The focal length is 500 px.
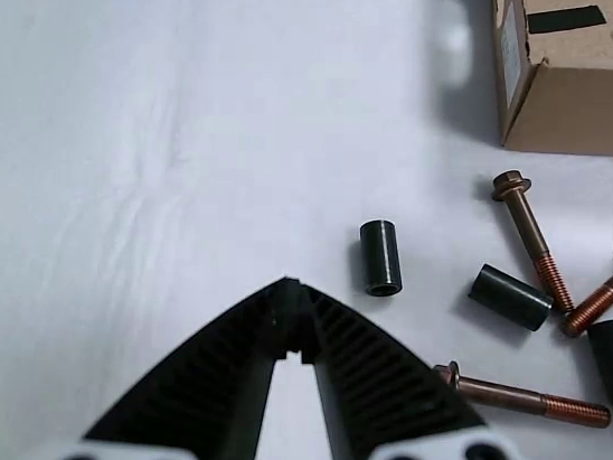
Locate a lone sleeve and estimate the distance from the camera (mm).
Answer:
(380, 257), 246 mm

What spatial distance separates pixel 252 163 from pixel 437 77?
0.13 m

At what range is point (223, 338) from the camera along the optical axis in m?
0.11

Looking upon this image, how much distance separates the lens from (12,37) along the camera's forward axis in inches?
14.64

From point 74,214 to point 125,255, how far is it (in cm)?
4.4

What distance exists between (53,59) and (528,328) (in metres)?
0.35

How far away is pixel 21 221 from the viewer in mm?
292

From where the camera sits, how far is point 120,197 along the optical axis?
294 mm

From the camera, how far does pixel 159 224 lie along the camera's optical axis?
0.28 m

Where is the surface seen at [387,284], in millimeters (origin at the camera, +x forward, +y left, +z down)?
(240, -39, 26)

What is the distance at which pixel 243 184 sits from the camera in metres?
0.29

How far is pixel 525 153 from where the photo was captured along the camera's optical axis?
0.28 m

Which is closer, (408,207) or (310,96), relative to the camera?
(408,207)

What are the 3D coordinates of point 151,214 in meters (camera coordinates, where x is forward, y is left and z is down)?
(0.287, 0.087, -0.009)

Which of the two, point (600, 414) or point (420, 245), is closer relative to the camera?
point (600, 414)

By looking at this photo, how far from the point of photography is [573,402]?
0.21 m

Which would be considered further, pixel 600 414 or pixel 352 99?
pixel 352 99

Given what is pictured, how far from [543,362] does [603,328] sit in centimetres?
3.0
